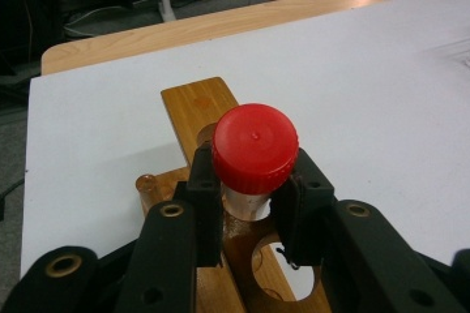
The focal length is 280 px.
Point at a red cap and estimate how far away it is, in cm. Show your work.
Pixel: (256, 146)
Endpoints: (255, 103), (255, 193)
Apparent span = 193 - 103 = 90 px
Real span ≈ 2.0 cm
Depth = focal length * real span / apparent span = 280 * 2.0 / 90 = 6.2 cm
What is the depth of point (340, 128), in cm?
24.7
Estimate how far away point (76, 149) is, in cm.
23.7
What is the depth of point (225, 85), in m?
0.154
